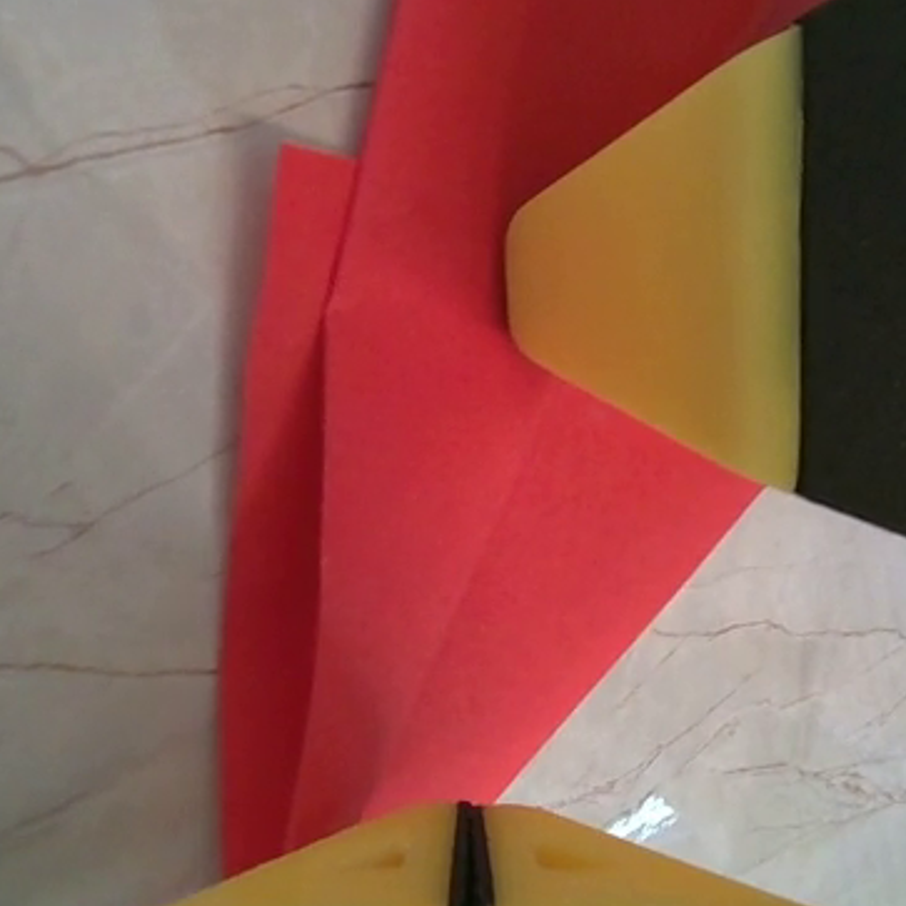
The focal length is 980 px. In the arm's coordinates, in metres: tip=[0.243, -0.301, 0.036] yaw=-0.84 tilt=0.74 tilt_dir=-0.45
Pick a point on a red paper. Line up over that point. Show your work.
Red paper: at (455, 530)
Spot straight below the gripper: (357, 780)
Offset right in the image ≈ 0.013 m
Offset up in the image ≈ 0.026 m
Image right, in the arm's axes = (cos(yaw), sin(yaw)) = (cos(-0.84), sin(-0.84)) = (0.667, -0.745)
Image up, in the arm's axes = (-sin(yaw), cos(yaw)) = (0.745, 0.667)
Move = offset right · image right + offset up · image up = 0.013 · (0.667, -0.745) + 0.026 · (0.745, 0.667) = (0.028, 0.008) m
Goal = tip + move = (0.243, -0.301) + (0.028, 0.008) = (0.271, -0.293) m
Length of the move = √(0.028² + 0.008²) = 0.029 m
Already lined up (within 0.02 m)? 0.029 ≥ 0.02, so no
